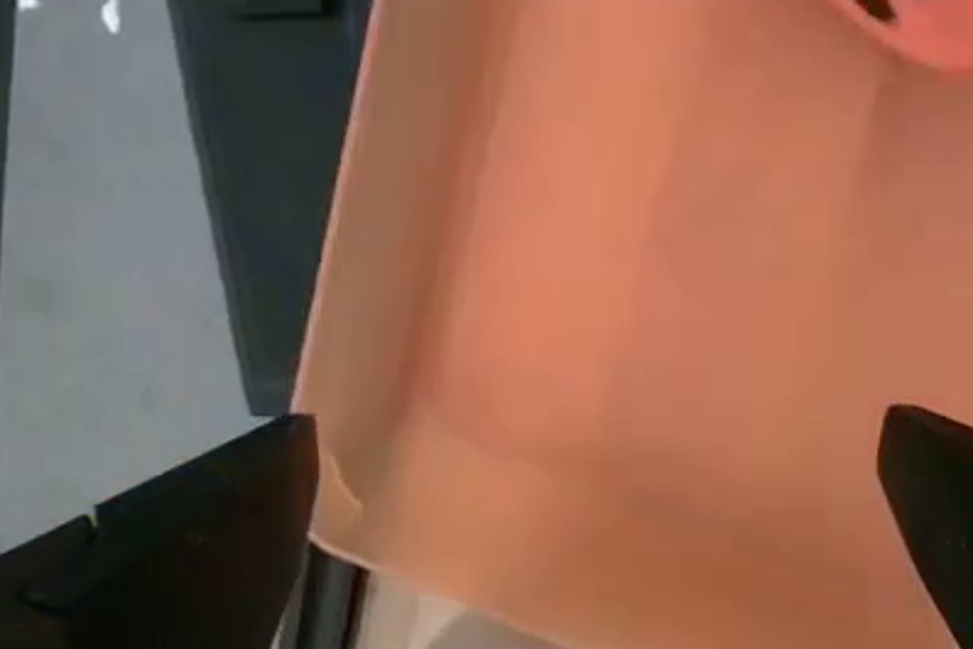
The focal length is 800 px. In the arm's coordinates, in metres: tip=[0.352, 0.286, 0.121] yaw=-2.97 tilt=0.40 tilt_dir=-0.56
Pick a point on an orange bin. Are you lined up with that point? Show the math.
Orange bin: pixel (707, 231)
Spot straight below the gripper: (687, 328)
Error right in the image ~ 0.005 m
Error up in the image ~ 0.028 m
Image right, in the arm's axes = (cos(yaw), sin(yaw)) = (cos(-2.97), sin(-2.97)) = (-0.985, -0.171)
Image up, in the arm's axes = (-sin(yaw), cos(yaw)) = (0.171, -0.985)
Move = error right * image right + error up * image up = 0.005 * (-0.985, -0.171) + 0.028 * (0.171, -0.985) = (0.000, -0.028) m
New position = tip + move = (0.352, 0.286) + (0.000, -0.028) = (0.352, 0.258) m
Distance to move = sqrt(0.000**2 + (-0.028)**2) = 0.028 m
Lined up (within 0.02 m)? 0.028 >= 0.02, so no
